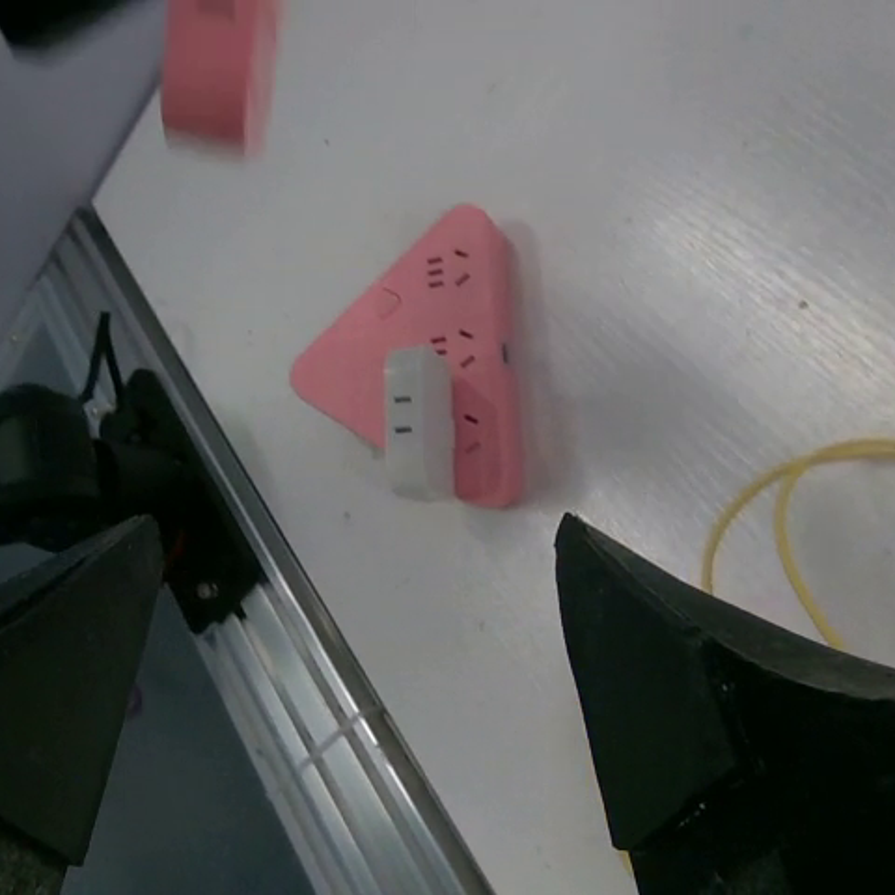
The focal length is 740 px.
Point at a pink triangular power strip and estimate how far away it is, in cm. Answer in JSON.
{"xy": [442, 297], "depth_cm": 36.6}
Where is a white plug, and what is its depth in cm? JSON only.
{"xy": [422, 433], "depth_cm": 30.0}
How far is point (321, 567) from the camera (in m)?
0.44
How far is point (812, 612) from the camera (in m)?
0.28
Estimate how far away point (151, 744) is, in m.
0.52
